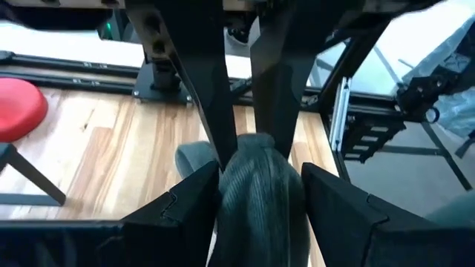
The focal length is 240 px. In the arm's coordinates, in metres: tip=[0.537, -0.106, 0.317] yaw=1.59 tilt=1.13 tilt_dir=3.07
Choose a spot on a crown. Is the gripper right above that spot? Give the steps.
Crown: pixel (255, 204)
Where the gripper would land: (261, 177)
Error right in the picture ≈ -0.006 m
Error up in the picture ≈ -0.022 m
Picture right, in the arm's axes = (cos(yaw), sin(yaw)) = (cos(1.59), sin(1.59)) = (-0.019, 1.000)
Picture up, in the arm's axes = (-sin(yaw), cos(yaw)) = (-1.000, -0.019)
Move = error right × picture right + error up × picture up = -0.006 × (-0.019, 1.000) + (-0.022) × (-1.000, -0.019) = (0.022, -0.006) m
Goal = tip + move = (0.537, -0.106) + (0.022, -0.006) = (0.559, -0.112) m
Distance to move = √(0.022² + (-0.006)²) = 0.023 m
Lined up (within 0.02 m)? 0.023 ≥ 0.02, so no
